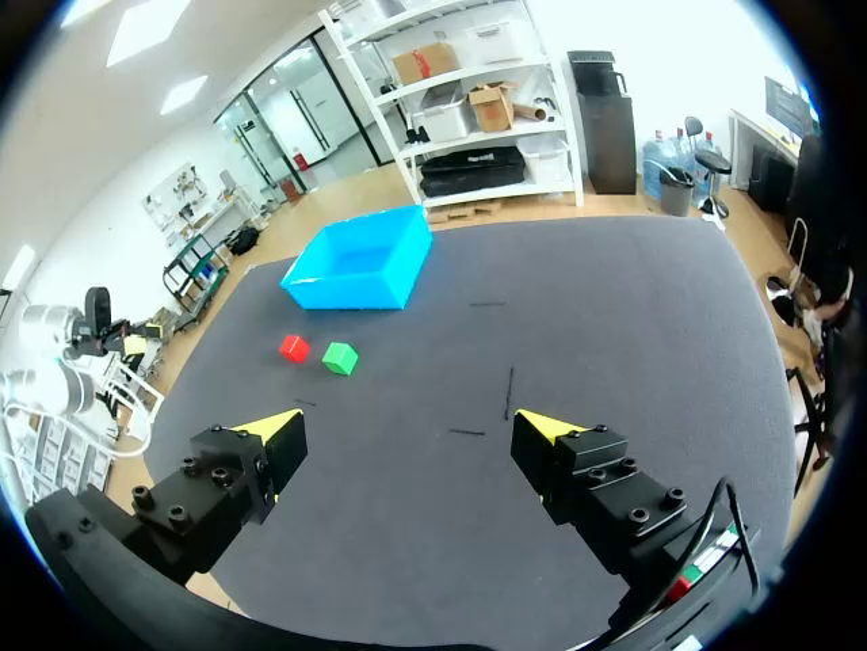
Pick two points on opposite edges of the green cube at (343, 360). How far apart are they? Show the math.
True size ~ 4.5 cm
Endpoints: (326, 349), (355, 367)
Size in the image = sqrt((355 - 326)**2 + (367 - 349)**2) = 34 px
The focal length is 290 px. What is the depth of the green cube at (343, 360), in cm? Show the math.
Distance = focal length * true size / size in the image = 290 * 4.5 / 34 = 38.4 cm
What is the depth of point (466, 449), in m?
0.25
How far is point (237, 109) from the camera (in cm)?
312.2
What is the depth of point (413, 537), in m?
0.20
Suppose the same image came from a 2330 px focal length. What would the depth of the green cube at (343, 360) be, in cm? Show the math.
Distance = focal length * true size / size in the image = 2330 * 4.5 / 34 = 308.4 cm
